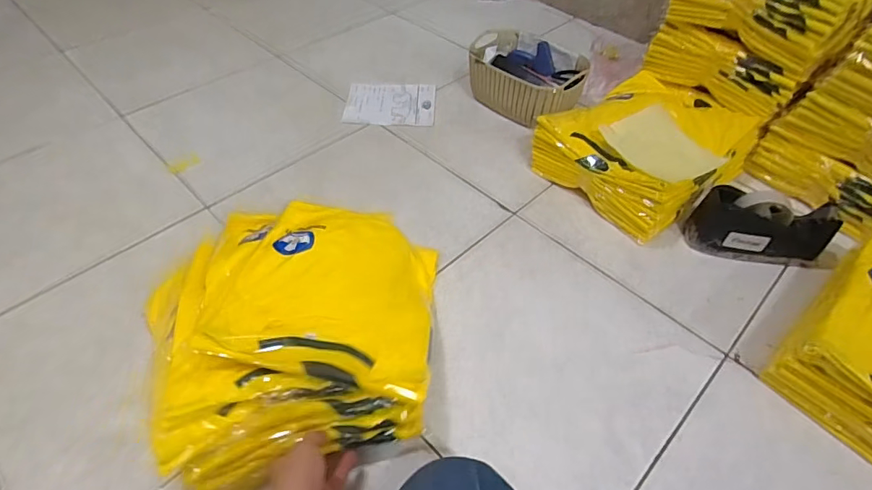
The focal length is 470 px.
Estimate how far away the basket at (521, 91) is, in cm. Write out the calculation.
Endpoints: (468, 52), (580, 98)
Actual size ≈ 27.0 cm
Size in the image = √((580 - 468)² + (98 - 52)²) = 121 px
Depth = focal length · actual size / size in the image = 470 · 27.0 / 121 = 104.9 cm
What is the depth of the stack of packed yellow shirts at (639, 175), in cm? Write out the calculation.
Endpoints: (544, 115), (687, 211)
Actual size ≈ 32.5 cm
Size in the image = √((687 - 544)² + (211 - 115)²) = 172 px
Depth = focal length · actual size / size in the image = 470 · 32.5 / 172 = 88.8 cm
